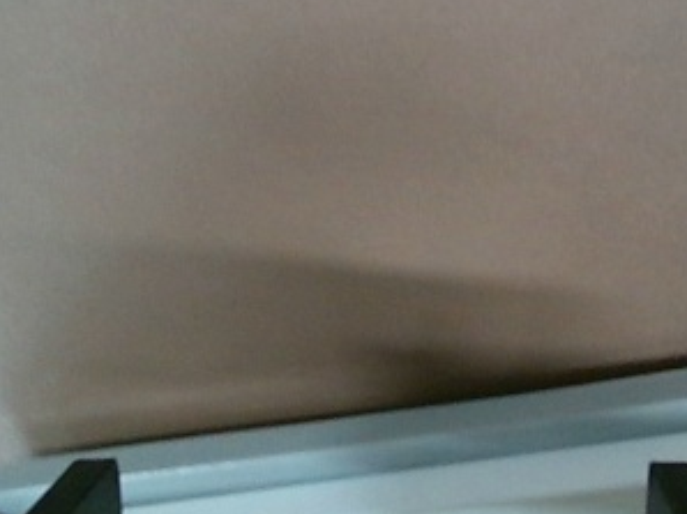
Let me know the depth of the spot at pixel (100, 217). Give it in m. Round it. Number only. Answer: 0.20
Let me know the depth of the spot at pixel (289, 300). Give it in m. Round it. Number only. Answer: 0.20
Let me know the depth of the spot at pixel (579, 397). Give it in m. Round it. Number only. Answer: 0.20
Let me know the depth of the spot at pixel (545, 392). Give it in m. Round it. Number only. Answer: 0.20
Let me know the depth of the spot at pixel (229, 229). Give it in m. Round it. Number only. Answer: 0.19
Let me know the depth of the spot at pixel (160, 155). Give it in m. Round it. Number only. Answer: 0.19
